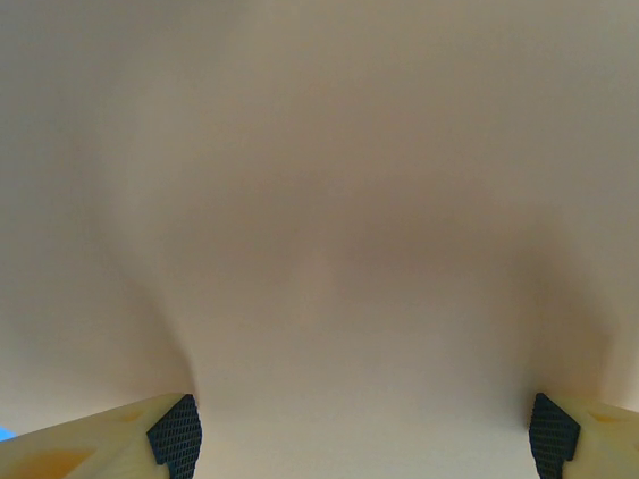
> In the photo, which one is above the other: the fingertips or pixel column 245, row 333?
Pixel column 245, row 333
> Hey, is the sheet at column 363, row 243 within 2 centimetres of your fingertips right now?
No
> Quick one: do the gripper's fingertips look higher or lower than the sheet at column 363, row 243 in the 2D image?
Lower
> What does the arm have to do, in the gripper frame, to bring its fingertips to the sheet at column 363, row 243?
Left 0.1 centimetres, up 3.7 centimetres and forward 0.5 centimetres
